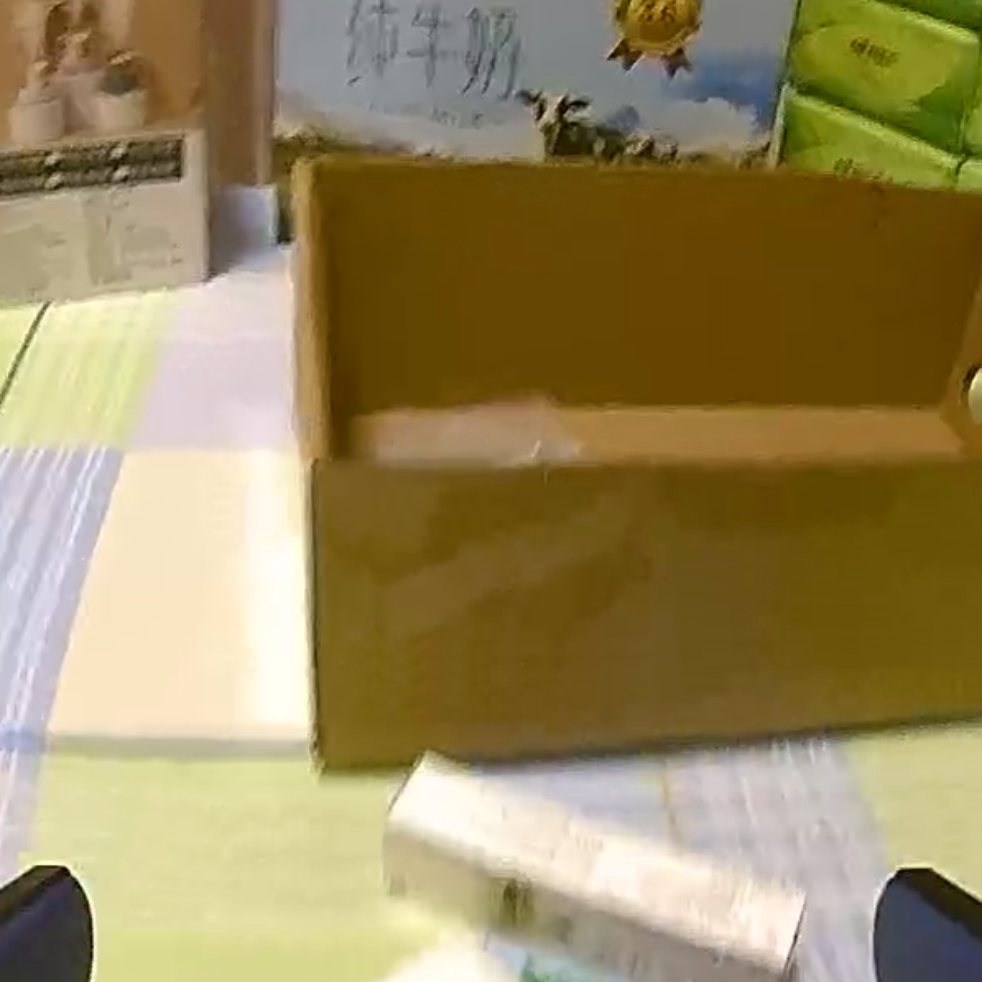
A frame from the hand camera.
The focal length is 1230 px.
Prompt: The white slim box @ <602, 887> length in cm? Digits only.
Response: 12.5

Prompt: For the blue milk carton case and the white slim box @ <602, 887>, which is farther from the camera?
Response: blue milk carton case

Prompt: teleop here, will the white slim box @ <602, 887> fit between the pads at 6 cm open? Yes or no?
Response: Yes.

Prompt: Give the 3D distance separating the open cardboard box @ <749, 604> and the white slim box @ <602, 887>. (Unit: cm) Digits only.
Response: 10.3

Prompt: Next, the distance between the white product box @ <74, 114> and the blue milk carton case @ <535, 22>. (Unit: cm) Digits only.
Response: 23.9

